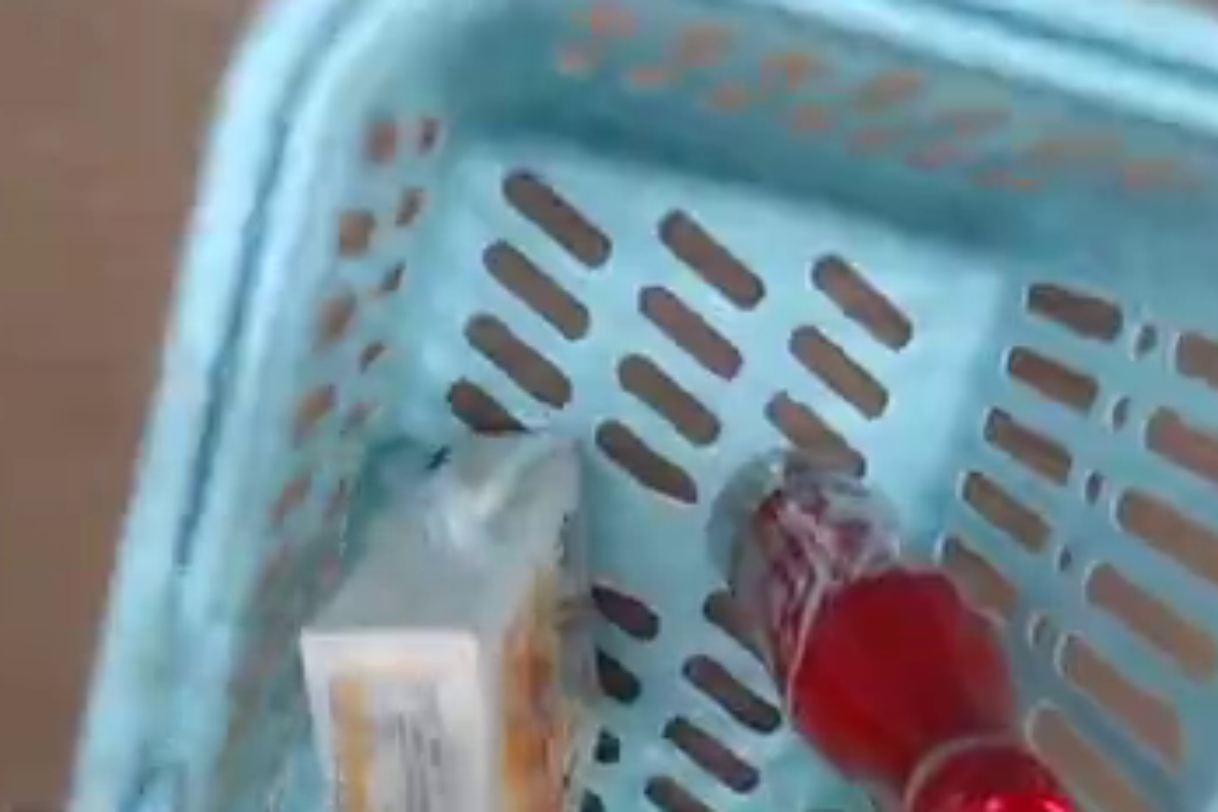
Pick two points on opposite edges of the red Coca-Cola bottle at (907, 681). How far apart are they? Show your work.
Real span ~ 4.6 cm
Opposite edges: (828, 755), (980, 616)
Span in pixels = sqrt((980 - 828)**2 + (755 - 616)**2) = 206 px
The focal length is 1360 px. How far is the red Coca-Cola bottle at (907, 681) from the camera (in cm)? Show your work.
Distance = focal length * real span / span in pixels = 1360 * 4.6 / 206 = 30.4 cm
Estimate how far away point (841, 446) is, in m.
0.41
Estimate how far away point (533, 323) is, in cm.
40.4
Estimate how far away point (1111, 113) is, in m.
0.23
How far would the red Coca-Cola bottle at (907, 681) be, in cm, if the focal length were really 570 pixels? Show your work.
Distance = focal length * real span / span in pixels = 570 * 4.6 / 206 = 12.7 cm
